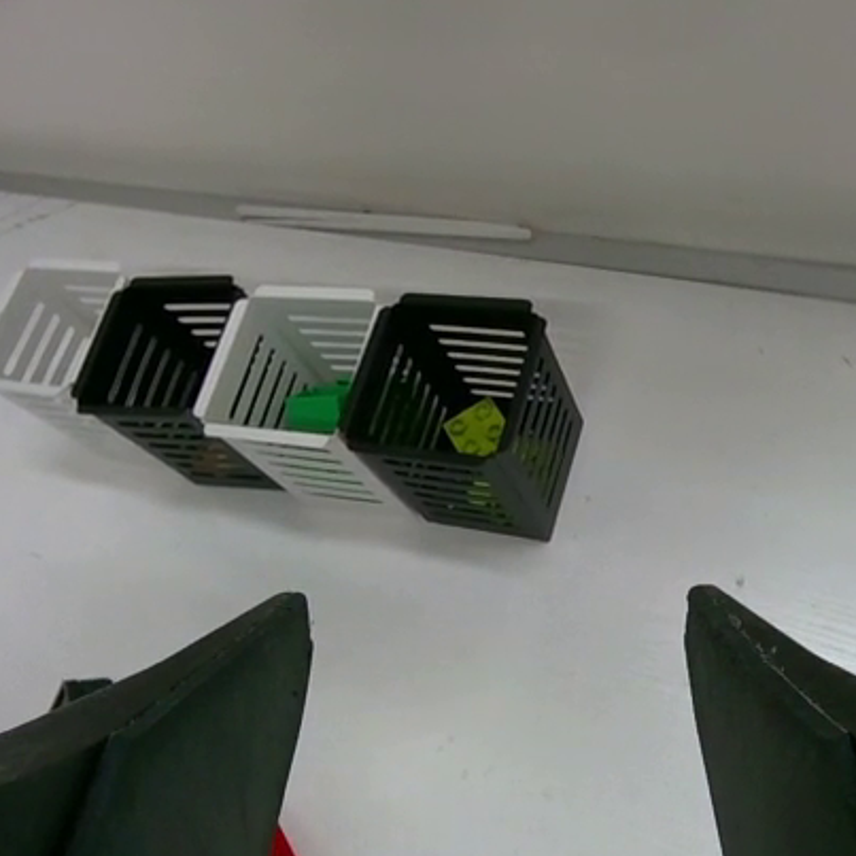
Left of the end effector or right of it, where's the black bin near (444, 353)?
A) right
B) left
B
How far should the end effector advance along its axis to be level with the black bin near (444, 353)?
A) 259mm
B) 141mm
A
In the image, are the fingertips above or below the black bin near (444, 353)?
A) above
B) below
B
